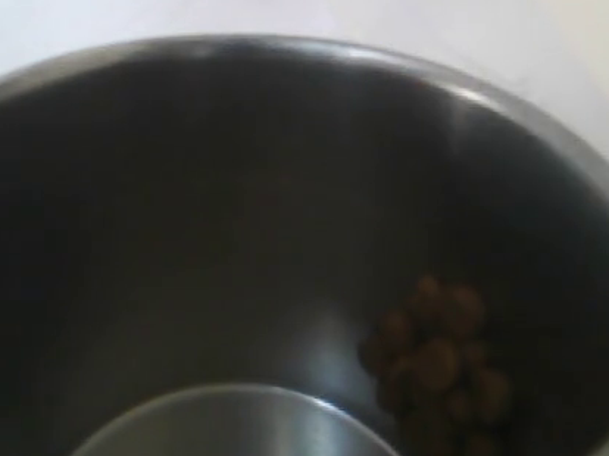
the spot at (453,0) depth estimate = 34 cm
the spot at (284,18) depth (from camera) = 31 cm
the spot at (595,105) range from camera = 36 cm
